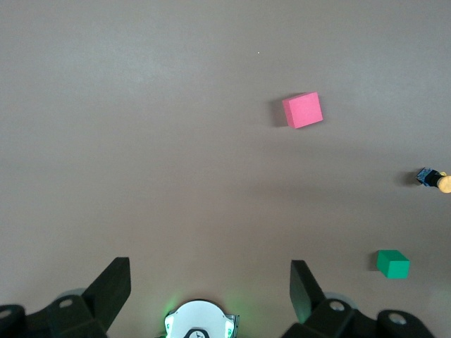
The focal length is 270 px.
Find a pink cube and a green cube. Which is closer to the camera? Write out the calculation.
Pink cube: at (303, 108), depth ≈ 55.1 cm
Green cube: at (393, 264), depth ≈ 65.7 cm
Depths: 55.1 < 65.7
Closer: pink cube
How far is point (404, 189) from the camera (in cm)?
66.1
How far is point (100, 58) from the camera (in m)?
0.577
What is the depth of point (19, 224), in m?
0.673
